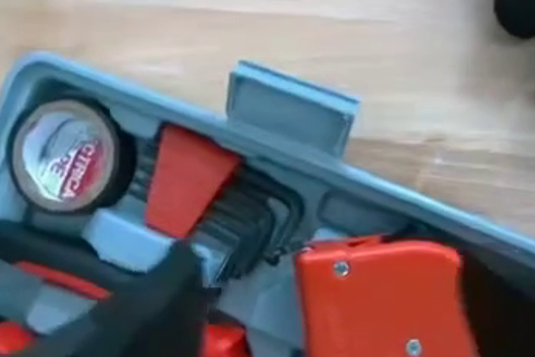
Tell me if the tool tip is pointed at the tape roll with no more than 5 centimeters of miss. Yes or no?
No
What is the remaining forward travel for the fingers to reach the tape roll (centimeters)? Leave out the unit.
8
